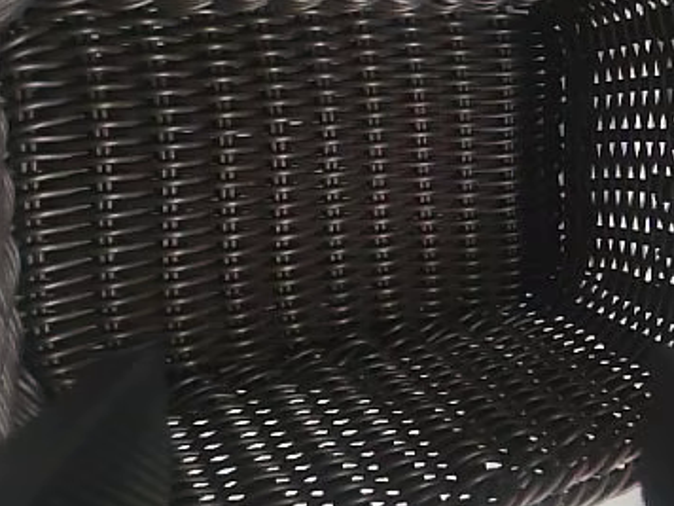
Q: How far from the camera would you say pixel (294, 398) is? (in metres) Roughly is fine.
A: about 0.32 metres
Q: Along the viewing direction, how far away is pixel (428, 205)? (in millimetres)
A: about 359 millimetres
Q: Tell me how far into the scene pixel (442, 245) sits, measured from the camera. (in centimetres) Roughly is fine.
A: about 37 centimetres
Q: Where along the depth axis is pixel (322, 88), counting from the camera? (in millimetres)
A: about 329 millimetres
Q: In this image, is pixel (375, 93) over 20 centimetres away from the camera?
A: yes
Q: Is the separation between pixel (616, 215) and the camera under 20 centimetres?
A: no
